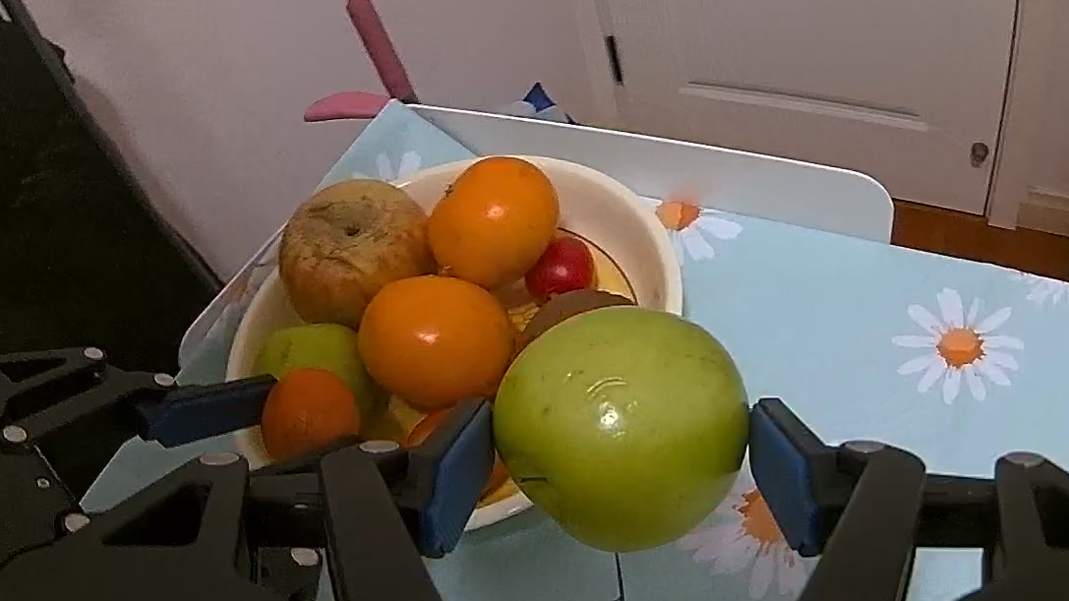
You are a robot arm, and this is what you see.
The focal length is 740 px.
- Estimate the large green fruit at pixel [624, 412]'s real width, not how big it looks in the image.
- 4.5 cm
- camera to the large green fruit at pixel [624, 412] distance pls
- 12.1 cm
